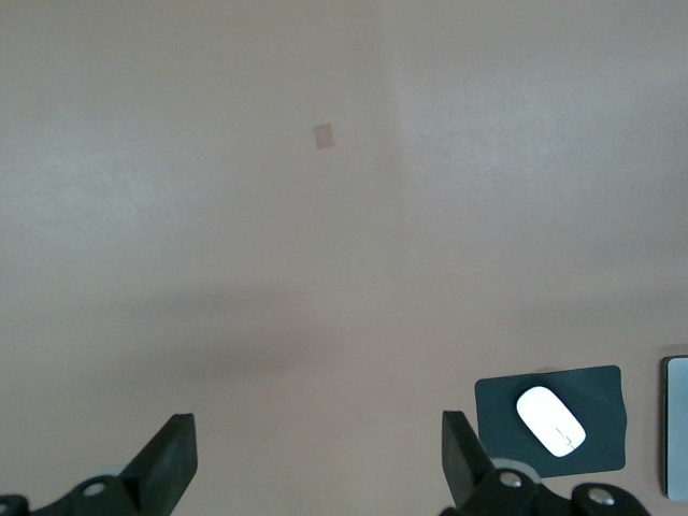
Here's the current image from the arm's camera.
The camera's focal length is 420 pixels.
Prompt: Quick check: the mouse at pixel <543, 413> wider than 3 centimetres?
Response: yes

